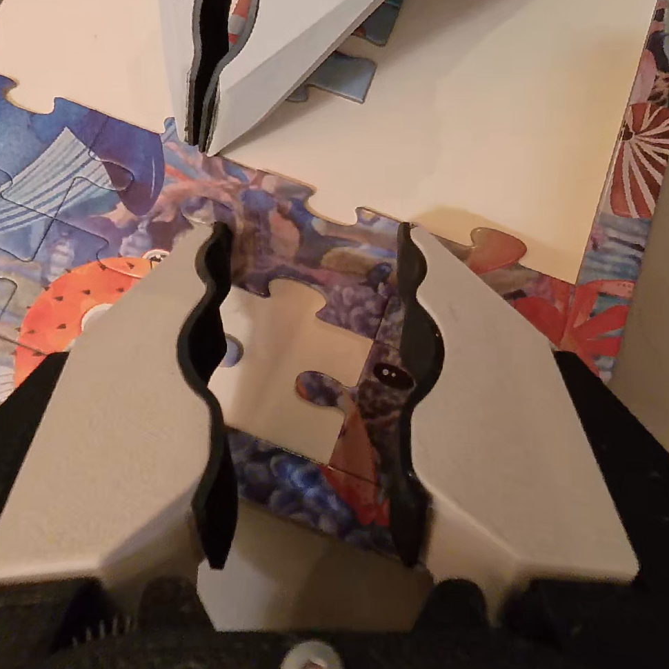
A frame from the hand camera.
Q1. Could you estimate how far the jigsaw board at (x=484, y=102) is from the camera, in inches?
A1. Looks like 6.4 inches.

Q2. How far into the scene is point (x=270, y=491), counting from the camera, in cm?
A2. Estimated at 14.3 centimetres.

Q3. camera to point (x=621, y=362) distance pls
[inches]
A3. About 6.0 inches.

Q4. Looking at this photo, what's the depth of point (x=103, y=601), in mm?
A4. Looks like 64 millimetres.

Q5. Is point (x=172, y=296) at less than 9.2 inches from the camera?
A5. yep

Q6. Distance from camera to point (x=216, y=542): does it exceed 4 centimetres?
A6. yep

